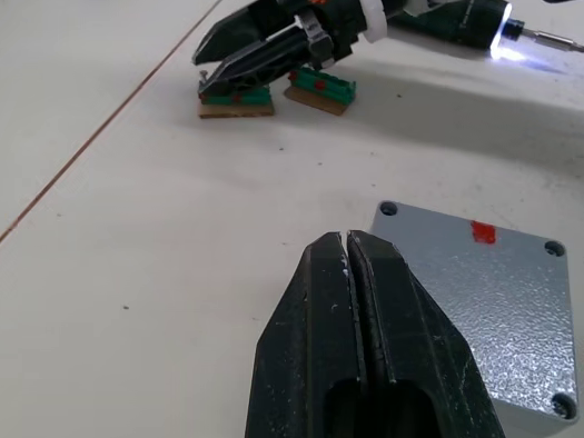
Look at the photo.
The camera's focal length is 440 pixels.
Let me know the depth of the spot at [166, 131]. [centimetres] Tell me briefly.
Approximately 27.6 cm.
What's the distance from my viewpoint to the spot at [475, 332]? [centimetres] Tell me briefly.
Close to 14.7 cm.
Of the spot at [368, 219] and the spot at [224, 56], which one is farther from the camera? Tell me briefly.
The spot at [224, 56], I'd say.
Say the depth of the spot at [349, 79]. [centimetres] Answer in a sentence.
The spot at [349, 79] sits about 31.6 cm away.
Of the spot at [68, 229] and the spot at [464, 409], which is a longer way from the camera? Answer in a sentence.
The spot at [68, 229] is further away.
